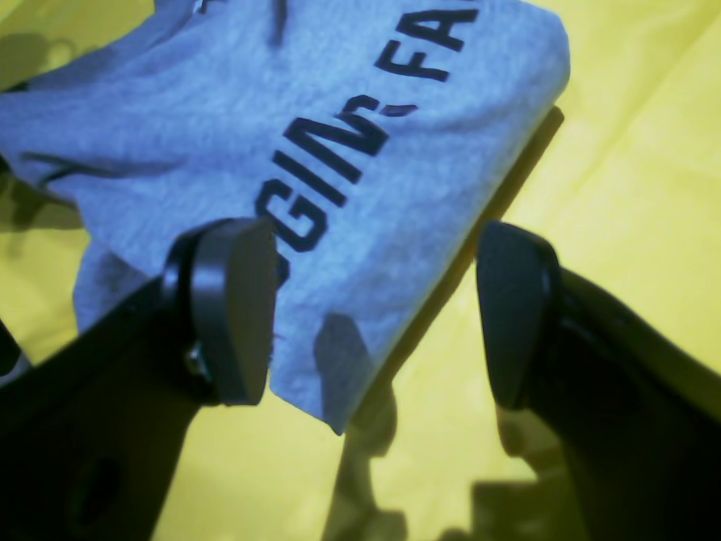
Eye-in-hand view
Is the spot at (689, 77) more than 12 centimeters from where the picture was taken? Answer yes or no. Answer: Yes.
Could you tell me how far apart the t-shirt at (338, 87) and the spot at (689, 77) really are in cm? Round it. Answer: 18
Please determine how far apart the spot at (251, 515) and the spot at (535, 349) are. Give it in cm. Round it. Answer: 19
The spot at (251, 515) and the spot at (312, 38): which one is nearer to the camera? Answer: spot at (251, 515)
How far away from the viewer does the spot at (421, 368) sit in cm? Round it. Answer: 21
Looking at this photo, is the spot at (316, 539) or the spot at (535, 349) farther from where the picture was taken? Answer: spot at (316, 539)
Work out how far the t-shirt at (338, 87) is from the camera's viewpoint. Give it in cm. Round it. Answer: 22
